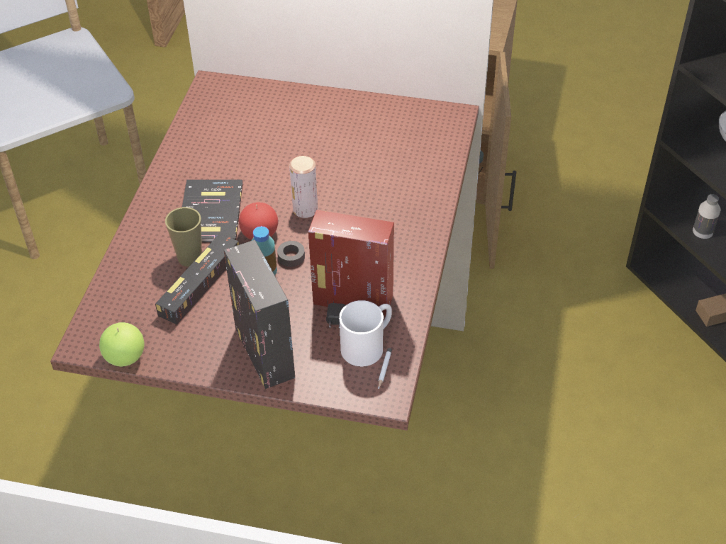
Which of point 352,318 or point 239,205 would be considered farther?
point 239,205

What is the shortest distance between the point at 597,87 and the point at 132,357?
7.870 feet

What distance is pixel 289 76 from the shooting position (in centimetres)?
264.0

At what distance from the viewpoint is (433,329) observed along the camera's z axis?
319.5 cm

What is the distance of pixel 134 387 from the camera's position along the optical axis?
306.9cm

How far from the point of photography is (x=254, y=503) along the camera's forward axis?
2.819 metres

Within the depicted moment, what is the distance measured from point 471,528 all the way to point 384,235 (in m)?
1.048

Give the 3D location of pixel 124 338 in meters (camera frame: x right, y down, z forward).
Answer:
(-0.435, 0.122, 2.034)

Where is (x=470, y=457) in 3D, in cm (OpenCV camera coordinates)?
(28.0, 48.3, 290.4)

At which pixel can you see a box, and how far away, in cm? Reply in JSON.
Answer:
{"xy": [195, 280], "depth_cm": 217.5}

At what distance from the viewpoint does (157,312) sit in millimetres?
2155

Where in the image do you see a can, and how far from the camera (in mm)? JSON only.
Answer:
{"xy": [303, 186], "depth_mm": 2269}

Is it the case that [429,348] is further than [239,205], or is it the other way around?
[429,348]

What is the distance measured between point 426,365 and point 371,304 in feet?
3.554

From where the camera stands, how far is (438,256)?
2.263m

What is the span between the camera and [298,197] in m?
2.295

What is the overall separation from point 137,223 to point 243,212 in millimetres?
241

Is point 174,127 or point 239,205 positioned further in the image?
point 174,127

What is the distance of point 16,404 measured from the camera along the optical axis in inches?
119.46
